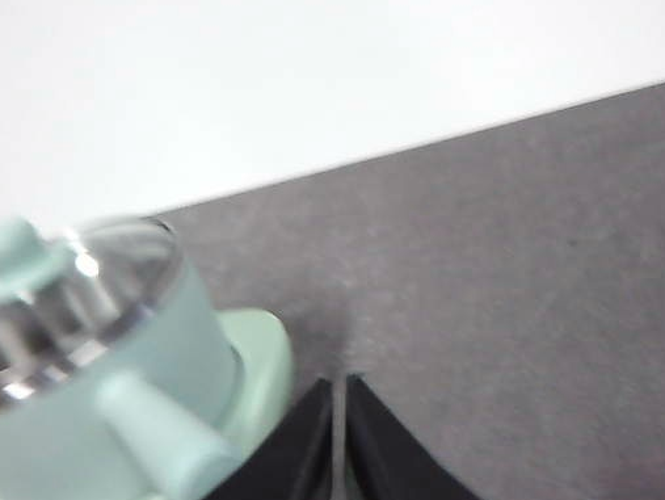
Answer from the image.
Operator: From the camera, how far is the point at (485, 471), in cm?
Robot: 32 centimetres
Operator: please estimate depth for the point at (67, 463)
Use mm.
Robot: 280 millimetres
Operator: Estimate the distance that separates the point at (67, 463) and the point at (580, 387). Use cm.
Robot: 28 centimetres
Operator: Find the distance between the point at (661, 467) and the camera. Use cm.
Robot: 29 centimetres
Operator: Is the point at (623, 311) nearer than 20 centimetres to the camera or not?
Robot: no
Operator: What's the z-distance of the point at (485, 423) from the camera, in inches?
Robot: 14 inches
